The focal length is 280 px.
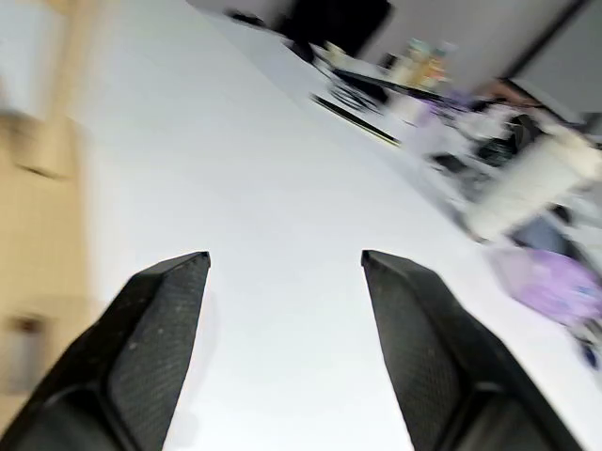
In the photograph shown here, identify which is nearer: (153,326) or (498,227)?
(153,326)

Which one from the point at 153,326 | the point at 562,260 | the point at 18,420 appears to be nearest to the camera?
the point at 18,420

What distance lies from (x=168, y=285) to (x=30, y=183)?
0.581ft

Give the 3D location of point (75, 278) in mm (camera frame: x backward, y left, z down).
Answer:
(-155, 120, 20)

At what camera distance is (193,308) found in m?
0.090

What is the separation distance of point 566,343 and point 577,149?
9.69 inches

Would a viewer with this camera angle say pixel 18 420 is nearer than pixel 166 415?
Yes

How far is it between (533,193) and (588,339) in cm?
20.9

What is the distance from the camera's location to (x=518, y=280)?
0.374 meters

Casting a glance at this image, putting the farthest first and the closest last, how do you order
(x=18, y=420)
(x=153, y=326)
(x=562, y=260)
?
(x=562, y=260) → (x=153, y=326) → (x=18, y=420)

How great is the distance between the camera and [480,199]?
448 mm

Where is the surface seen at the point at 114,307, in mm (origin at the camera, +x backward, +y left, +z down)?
(-62, 40, 15)

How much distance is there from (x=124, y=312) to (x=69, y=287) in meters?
0.124

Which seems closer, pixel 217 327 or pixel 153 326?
pixel 153 326

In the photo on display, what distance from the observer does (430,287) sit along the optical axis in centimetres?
6.8

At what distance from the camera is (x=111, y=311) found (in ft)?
0.201

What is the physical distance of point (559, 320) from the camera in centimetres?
38.5

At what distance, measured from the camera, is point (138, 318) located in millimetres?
59

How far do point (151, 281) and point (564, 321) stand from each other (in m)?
0.518

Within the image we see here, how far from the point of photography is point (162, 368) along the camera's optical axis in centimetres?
6.8

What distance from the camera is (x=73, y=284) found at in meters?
0.153

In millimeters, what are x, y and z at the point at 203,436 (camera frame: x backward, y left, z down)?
(-135, 44, 92)

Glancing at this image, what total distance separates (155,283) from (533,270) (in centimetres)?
45.4
